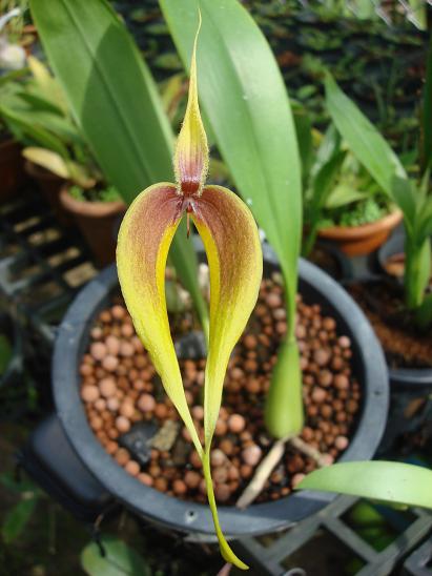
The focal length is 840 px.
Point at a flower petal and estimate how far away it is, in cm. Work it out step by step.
Position in the image: (224, 303)
Edge pixels: (224, 555), (227, 189)
Apparent size = √((227 − 224)² + (555 − 189)²) = 366 px
Real size ≈ 12.3 cm
Depth = focal length × real size ÷ apparent size = 840 × 12.3 ÷ 366 = 28.2 cm
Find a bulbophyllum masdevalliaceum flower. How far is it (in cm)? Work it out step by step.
Position in the image: (222, 260)
Edge pixels: (197, 33), (226, 558)
Apparent size = √((226 − 197)² + (558 − 33)²) = 526 px
Real size ≈ 17.7 cm
Depth = focal length × real size ÷ apparent size = 840 × 17.7 ÷ 526 = 28.3 cm
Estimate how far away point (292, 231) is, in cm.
37.9
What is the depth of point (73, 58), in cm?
37.2
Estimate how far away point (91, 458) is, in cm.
40.5
